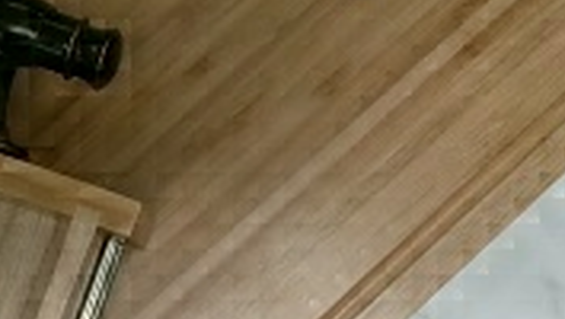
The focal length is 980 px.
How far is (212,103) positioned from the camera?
43.1 centimetres

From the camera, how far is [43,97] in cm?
42.5

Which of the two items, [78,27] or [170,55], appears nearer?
[78,27]

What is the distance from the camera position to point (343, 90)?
43.6 centimetres

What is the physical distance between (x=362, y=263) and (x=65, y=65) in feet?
0.510

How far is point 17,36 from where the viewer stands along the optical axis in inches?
13.92

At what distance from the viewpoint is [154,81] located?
0.430 m

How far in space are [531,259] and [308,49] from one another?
5.15 inches

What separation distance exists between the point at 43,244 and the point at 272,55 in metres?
0.130

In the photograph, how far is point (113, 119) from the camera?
0.426 metres

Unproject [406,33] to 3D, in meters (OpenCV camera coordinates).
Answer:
(0.054, -0.056, 0.442)

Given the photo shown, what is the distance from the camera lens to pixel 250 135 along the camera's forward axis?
0.430 metres

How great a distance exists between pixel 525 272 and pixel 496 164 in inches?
1.87

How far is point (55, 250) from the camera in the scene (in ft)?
1.311

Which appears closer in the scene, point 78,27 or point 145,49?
point 78,27

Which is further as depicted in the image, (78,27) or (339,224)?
(339,224)

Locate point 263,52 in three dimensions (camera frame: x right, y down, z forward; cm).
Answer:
(-0.8, -4.7, 43.6)

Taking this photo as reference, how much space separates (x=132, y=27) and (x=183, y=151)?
6.1 centimetres

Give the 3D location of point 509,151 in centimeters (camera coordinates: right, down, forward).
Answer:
(9.7, -0.4, 44.1)

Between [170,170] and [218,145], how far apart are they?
0.024 metres

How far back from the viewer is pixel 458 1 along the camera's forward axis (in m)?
0.446
